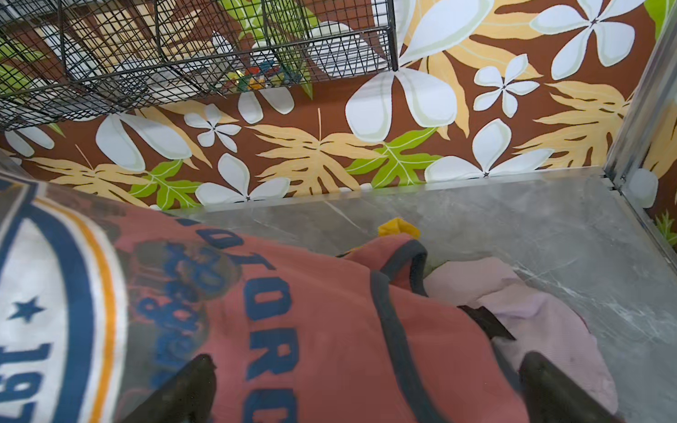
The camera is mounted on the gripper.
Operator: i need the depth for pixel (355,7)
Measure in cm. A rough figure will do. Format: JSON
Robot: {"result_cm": 40}
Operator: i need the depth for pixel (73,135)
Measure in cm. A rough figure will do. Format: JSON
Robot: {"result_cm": 64}
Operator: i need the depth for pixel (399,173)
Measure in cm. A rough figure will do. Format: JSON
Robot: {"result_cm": 59}
